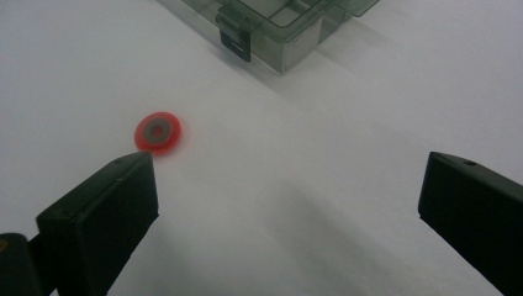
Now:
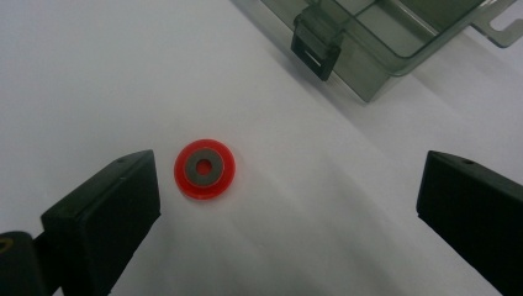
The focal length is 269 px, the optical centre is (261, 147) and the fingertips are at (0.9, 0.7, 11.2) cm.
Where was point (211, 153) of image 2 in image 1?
[162, 121]
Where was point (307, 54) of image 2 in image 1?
[233, 45]
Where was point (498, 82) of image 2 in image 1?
[381, 49]
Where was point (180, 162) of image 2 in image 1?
[139, 129]
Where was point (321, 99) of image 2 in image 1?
[249, 77]
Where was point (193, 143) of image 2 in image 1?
[149, 116]
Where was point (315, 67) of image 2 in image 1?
[240, 53]
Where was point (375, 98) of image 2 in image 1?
[285, 67]
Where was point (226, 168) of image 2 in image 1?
[173, 130]
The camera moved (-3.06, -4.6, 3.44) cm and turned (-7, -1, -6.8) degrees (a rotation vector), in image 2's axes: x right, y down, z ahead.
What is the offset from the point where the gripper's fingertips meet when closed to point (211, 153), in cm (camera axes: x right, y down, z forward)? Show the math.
In image 1: (162, 121)
Lens distortion: small
Corrected for the turn = (162, 121) rotated by (7, 1, 6.8) degrees = (171, 76)
Shift in y = 76 - 153 = -77 px
Pixels from centre = 76 - 147 = -71 px
Depth = (focal length * move down - pixels from centre * move ahead) / shift = (269 * (-4.6) - (-71) * 3.44) / (-77) = (-1237.4 - (-244.24)) / (-77) = -993.16 / (-77) = 12.9 cm
Right of the camera = (x - centre x) * depth / focal length = (211 - 261) * 12.9 / 269 = -2.4 cm
Down from the camera = (y - centre y) * depth / focal length = (153 - 147) * 12.9 / 269 = 0.3 cm
Offset = (right, down, depth) - fingertips = (-2.4, 0.3, 12.9) - (0.9, 0.7, 11.2) = (-3.3, -0.4, 1.7) cm
If I closed now, would that point be between the fingertips? no
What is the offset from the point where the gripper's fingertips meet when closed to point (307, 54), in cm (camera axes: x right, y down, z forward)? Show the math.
In image 1: (233, 45)
Lens distortion: small
Corrected for the turn = (233, 45) rotated by (7, 1, 6.8) degrees = (251, 3)
Shift in x = 251 - 307 = -56 px
Pixels from centre = 251 - 261 = -10 px
Depth = (focal length * move right - pixels from centre * move ahead) / shift = (269 * (-3.06) - (-10) * 3.44) / (-56) = (-823.14 - (-34.4)) / (-56) = -788.74 / (-56) = 14.1 cm
Right of the camera = (x - centre x) * depth / focal length = (307 - 261) * 14.1 / 269 = 2.4 cm
Down from the camera = (y - centre y) * depth / focal length = (54 - 147) * 14.1 / 269 = -4.9 cm
Offset = (right, down, depth) - fingertips = (2.4, -4.9, 14.1) - (0.9, 0.7, 11.2) = (1.5, -5.6, 2.9) cm
If I closed now, would that point be between the fingertips? no
